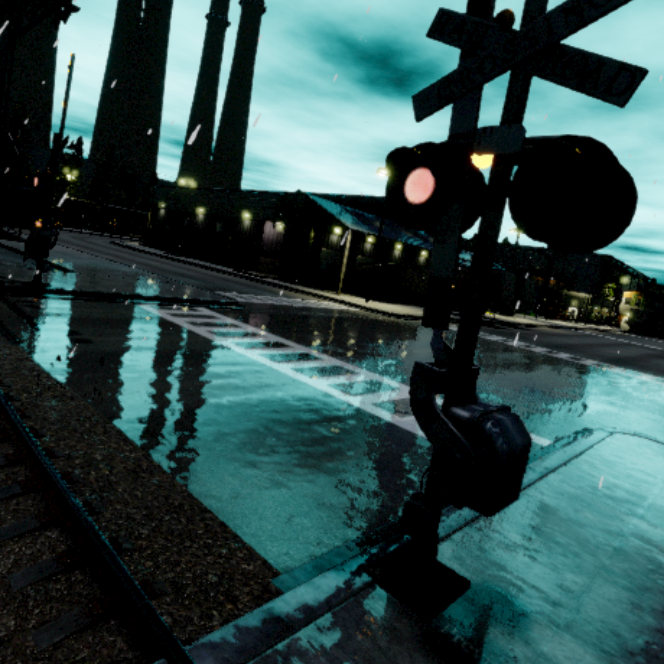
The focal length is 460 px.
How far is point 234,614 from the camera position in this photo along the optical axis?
370 cm

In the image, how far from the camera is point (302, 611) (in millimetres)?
3636

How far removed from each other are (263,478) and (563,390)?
12.9 metres

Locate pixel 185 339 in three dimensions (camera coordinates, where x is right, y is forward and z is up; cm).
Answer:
(-406, 1319, -18)

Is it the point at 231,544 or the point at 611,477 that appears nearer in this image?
the point at 231,544

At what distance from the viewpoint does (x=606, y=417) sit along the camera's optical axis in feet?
41.8

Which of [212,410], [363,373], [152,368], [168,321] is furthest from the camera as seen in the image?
[168,321]

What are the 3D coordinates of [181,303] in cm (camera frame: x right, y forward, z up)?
(-609, 1915, 120)

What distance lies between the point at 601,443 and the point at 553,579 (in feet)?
18.9

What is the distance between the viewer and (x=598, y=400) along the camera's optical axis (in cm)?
1492

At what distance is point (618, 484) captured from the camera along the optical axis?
7.26 meters

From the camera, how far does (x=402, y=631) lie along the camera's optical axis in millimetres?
3620

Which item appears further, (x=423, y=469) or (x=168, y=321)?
(x=168, y=321)

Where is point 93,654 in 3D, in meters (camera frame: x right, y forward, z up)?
(-1.52, 3.19, -2.05)

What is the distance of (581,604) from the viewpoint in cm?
425

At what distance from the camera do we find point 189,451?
6.58m

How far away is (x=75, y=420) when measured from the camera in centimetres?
676

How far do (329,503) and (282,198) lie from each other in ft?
128

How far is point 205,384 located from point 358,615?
656cm

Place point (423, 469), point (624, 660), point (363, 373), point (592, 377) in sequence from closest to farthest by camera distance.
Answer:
point (624, 660)
point (423, 469)
point (363, 373)
point (592, 377)

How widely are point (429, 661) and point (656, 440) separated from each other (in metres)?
9.48

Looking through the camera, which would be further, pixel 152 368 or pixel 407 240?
pixel 407 240

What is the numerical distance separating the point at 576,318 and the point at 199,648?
3315 inches
